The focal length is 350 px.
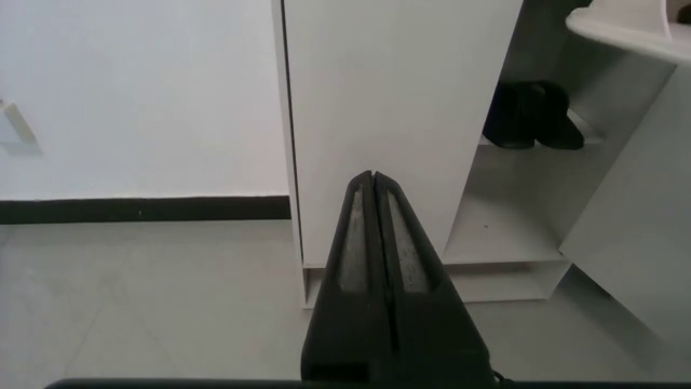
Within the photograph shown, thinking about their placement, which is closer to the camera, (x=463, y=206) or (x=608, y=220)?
(x=608, y=220)

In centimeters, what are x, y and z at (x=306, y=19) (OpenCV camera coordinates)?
(-4.0, -18.6, 36.2)

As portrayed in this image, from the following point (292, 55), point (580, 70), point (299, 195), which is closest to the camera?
point (292, 55)

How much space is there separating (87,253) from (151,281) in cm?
20.3

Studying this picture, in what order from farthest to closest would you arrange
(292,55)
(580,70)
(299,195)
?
1. (580,70)
2. (299,195)
3. (292,55)

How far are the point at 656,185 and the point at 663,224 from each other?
0.209 ft

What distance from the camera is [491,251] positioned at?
0.70m

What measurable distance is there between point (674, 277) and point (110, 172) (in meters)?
1.14

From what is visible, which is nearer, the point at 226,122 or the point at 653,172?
the point at 653,172

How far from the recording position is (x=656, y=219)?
53.9cm

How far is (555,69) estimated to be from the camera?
2.393ft

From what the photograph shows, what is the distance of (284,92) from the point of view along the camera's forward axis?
0.40m

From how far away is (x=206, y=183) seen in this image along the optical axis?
869mm

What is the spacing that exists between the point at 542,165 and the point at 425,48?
52.5 cm

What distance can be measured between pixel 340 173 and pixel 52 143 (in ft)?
2.34

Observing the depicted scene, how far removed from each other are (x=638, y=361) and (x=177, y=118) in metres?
1.09

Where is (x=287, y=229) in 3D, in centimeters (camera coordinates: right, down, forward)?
(-14.8, 8.1, 91.8)

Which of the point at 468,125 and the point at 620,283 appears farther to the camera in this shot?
the point at 620,283

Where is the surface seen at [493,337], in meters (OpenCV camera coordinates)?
(0.315, 0.291, 0.727)

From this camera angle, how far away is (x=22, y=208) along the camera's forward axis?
2.884 feet

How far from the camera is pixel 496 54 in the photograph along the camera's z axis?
0.41 metres

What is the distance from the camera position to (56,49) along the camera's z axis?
2.141ft

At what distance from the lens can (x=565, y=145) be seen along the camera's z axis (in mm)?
566
